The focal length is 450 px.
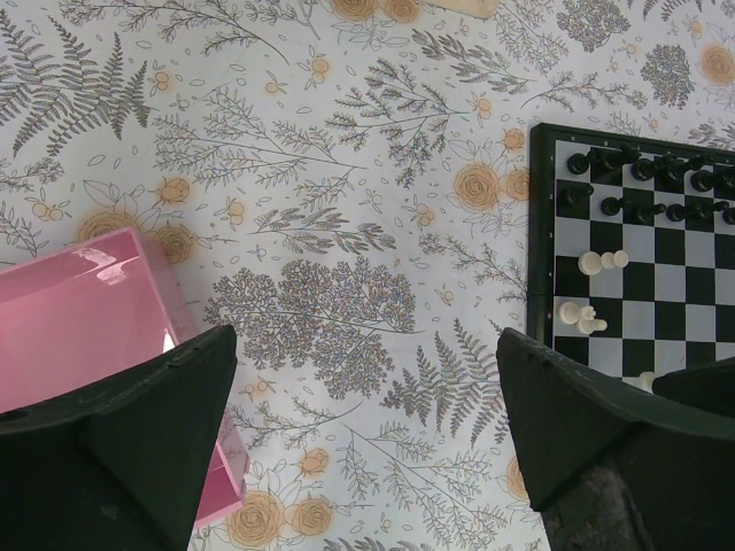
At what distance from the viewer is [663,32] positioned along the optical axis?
419 millimetres

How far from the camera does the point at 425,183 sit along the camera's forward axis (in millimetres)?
359

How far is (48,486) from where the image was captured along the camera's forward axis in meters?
0.064

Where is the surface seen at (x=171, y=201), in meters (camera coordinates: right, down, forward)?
(-0.141, -0.056, 0.318)

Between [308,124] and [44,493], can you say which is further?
[308,124]

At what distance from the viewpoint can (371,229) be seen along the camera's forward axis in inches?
13.65

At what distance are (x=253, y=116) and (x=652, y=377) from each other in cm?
38.4

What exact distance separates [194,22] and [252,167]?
0.117 metres

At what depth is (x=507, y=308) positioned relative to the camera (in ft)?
1.198

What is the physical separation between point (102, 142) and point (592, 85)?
40.5cm

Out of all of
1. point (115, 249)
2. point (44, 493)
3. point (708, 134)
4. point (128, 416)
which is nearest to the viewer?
point (44, 493)

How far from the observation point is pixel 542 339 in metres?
0.353

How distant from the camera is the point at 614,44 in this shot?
1.334 ft

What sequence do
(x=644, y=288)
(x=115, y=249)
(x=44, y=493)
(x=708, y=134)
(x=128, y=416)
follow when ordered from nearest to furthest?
(x=44, y=493) < (x=128, y=416) < (x=115, y=249) < (x=644, y=288) < (x=708, y=134)

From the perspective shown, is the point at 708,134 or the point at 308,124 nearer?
the point at 308,124

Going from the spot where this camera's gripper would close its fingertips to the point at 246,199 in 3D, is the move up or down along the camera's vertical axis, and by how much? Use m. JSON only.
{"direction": "up", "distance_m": 0.079}

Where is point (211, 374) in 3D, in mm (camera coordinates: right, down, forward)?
(-45, 27, 128)

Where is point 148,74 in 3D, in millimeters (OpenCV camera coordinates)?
(-160, -150, 322)

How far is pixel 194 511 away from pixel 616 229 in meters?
0.374

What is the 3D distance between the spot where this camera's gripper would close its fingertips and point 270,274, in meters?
0.194

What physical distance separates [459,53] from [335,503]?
371mm

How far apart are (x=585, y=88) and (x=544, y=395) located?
382 mm

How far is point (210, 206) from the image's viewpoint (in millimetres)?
324

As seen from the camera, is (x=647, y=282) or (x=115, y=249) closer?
(x=115, y=249)

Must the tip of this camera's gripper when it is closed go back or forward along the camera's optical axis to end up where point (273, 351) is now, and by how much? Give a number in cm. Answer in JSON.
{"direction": "forward", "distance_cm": 17.6}

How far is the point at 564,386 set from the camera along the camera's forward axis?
0.314 feet

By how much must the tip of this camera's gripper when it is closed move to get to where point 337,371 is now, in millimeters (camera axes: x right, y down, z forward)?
(-22, 49, 184)
